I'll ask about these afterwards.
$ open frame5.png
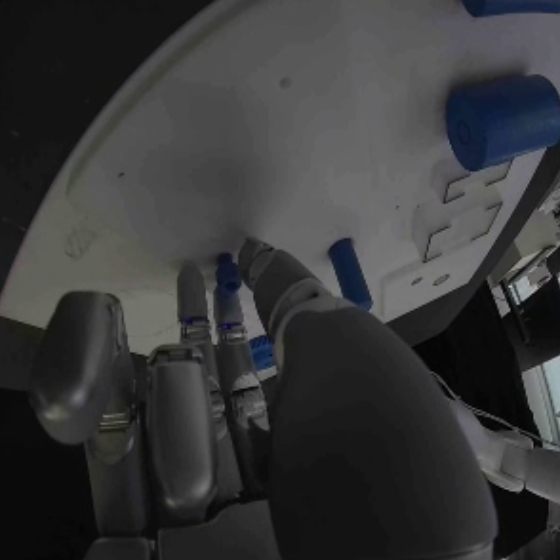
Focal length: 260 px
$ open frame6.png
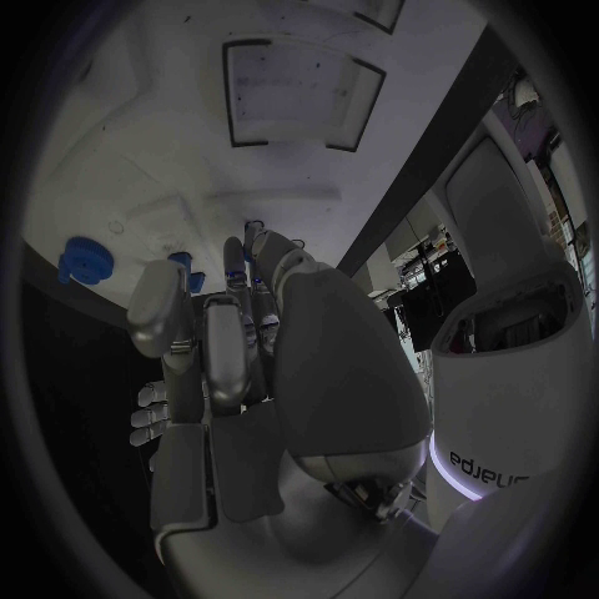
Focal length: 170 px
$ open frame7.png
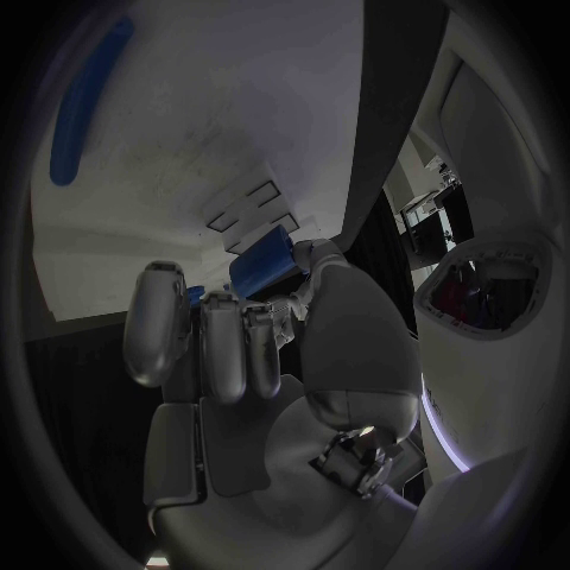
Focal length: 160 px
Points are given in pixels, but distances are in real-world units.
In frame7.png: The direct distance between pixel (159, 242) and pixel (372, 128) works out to 18.7 cm.
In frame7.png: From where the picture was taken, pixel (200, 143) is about 6.1 cm away.
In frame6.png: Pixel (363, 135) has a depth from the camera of 8.6 cm.
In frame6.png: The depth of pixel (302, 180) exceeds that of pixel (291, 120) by 5.1 cm.
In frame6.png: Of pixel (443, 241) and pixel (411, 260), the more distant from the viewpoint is pixel (411, 260).
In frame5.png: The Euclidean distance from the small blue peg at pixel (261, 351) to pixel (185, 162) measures 20.7 cm.
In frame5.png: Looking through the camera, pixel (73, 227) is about 9.7 cm away.
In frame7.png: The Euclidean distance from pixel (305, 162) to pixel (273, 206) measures 3.6 cm.
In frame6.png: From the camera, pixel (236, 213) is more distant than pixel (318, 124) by 5.8 cm.
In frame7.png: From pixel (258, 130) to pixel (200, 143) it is 3.1 cm.
